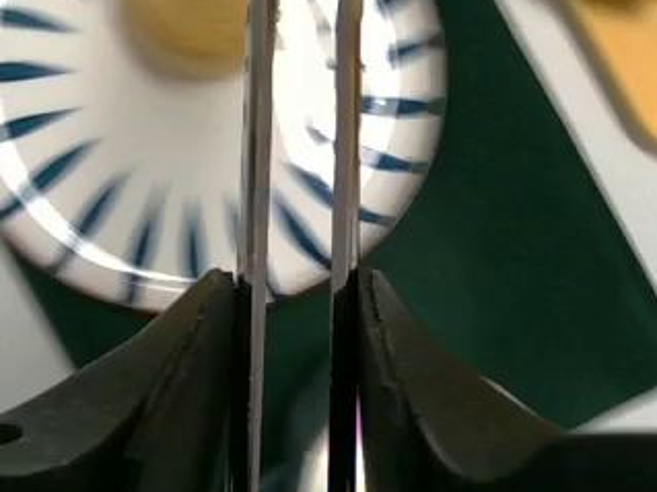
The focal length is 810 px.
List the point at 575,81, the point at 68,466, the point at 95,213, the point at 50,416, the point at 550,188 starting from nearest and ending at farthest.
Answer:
the point at 68,466 → the point at 50,416 → the point at 95,213 → the point at 550,188 → the point at 575,81

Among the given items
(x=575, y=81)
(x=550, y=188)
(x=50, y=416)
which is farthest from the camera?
(x=575, y=81)

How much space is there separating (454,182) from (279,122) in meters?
0.080

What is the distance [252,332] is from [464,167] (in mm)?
223

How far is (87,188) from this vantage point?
0.329 m

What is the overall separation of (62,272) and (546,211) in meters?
0.205

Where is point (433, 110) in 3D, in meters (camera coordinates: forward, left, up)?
(0.344, -0.045, 0.059)

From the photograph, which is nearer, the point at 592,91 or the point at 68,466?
the point at 68,466

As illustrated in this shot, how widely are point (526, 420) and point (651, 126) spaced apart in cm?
32.4

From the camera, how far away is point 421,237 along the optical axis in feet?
1.153

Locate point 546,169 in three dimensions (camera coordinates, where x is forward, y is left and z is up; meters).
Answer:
(0.350, -0.095, 0.034)

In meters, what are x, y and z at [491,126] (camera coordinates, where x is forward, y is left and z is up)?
(0.349, -0.071, 0.052)

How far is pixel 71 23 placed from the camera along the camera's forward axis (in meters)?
0.327

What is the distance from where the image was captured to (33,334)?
34.0cm

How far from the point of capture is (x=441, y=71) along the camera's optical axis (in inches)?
13.54

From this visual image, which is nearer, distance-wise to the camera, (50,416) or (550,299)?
(50,416)

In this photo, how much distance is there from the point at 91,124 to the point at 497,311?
0.190m

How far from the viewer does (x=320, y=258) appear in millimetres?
340

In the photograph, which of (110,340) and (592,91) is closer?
(110,340)

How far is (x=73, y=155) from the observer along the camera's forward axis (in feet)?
1.075

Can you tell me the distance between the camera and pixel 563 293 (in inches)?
13.94

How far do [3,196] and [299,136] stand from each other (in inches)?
4.81

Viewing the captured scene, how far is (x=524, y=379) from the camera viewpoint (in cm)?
35.7
